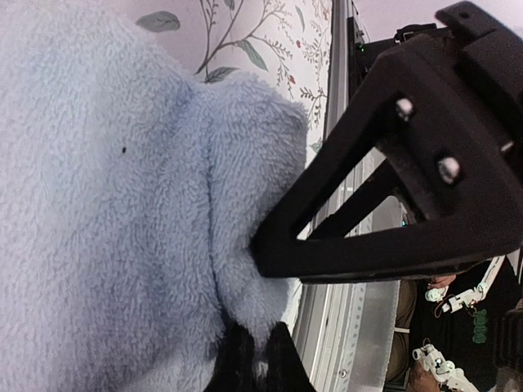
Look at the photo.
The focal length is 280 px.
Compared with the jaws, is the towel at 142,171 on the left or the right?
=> Left.
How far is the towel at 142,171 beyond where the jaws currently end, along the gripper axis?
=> 8 millimetres.
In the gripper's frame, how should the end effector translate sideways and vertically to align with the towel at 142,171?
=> Left by 34 millimetres, up by 60 millimetres.
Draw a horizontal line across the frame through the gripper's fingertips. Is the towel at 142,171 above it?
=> Yes.
